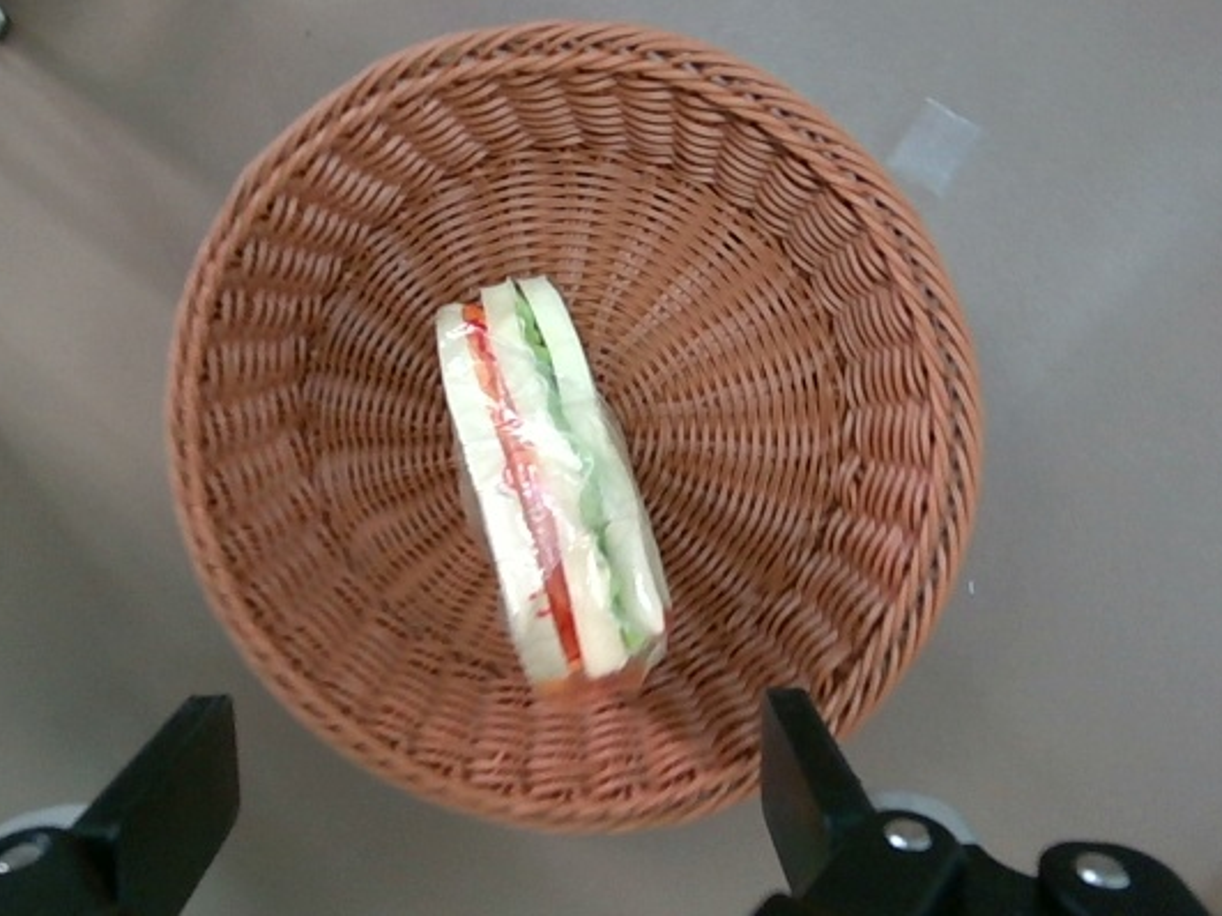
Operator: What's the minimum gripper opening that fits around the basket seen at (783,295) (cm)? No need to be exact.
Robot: 29 centimetres
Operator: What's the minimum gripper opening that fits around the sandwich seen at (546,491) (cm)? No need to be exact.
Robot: 5 centimetres
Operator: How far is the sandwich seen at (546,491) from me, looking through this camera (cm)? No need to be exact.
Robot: 28 centimetres
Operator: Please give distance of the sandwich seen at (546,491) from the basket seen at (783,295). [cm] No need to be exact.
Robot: 13 centimetres
